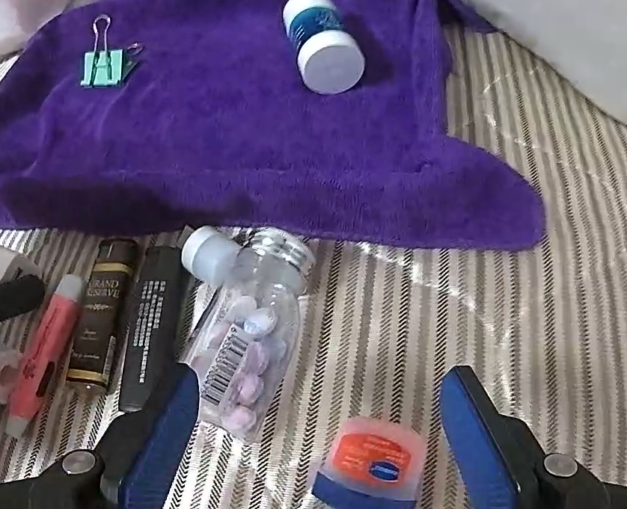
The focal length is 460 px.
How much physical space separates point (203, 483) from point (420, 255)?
0.428 feet

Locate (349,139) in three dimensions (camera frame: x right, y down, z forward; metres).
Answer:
(0.018, -0.059, 0.233)

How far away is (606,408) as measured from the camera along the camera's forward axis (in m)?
0.149

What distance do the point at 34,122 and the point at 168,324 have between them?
226 millimetres

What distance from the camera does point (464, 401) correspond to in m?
0.096

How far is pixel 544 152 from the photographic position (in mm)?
218

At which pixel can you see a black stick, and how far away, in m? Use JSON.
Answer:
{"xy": [150, 322], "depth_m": 0.188}

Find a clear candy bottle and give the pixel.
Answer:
(246,329)

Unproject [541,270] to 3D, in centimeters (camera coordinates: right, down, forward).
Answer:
(9.9, 0.7, 18.4)

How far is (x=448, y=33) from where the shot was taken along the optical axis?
0.924 ft

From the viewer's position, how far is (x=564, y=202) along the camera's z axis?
200mm

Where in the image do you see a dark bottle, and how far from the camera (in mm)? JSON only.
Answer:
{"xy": [97, 322], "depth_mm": 192}

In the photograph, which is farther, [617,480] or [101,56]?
[101,56]

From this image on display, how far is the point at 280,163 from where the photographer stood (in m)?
0.231

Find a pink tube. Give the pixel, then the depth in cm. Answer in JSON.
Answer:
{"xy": [40, 350], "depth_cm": 18.8}

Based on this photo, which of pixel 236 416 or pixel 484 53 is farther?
pixel 484 53

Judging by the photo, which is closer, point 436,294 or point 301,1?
point 436,294

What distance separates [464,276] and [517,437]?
0.374ft

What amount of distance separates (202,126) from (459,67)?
0.161 m

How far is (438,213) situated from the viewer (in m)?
0.179

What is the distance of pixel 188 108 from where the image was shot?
26.6 cm
